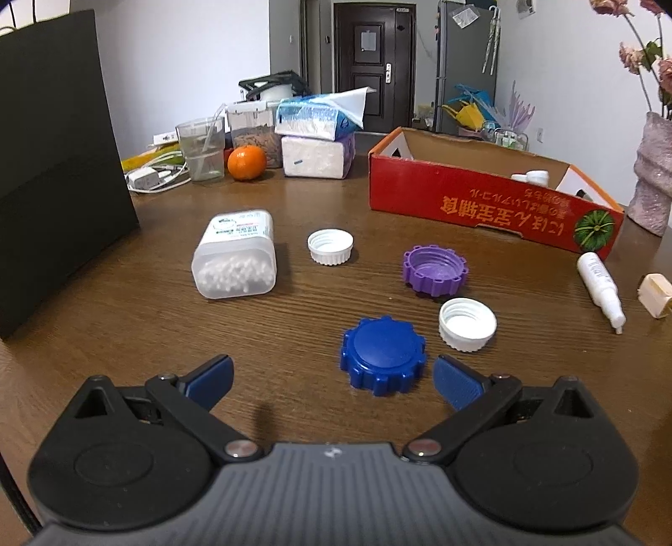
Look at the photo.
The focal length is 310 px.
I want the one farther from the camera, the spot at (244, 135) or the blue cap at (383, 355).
The spot at (244, 135).

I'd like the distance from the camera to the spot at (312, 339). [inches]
~8.4 inches.

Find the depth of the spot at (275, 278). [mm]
~243 millimetres.

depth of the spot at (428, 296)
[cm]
~24.7 centimetres.

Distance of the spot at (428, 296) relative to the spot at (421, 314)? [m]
~0.023 metres.

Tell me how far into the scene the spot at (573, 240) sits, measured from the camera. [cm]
~29.6 centimetres.

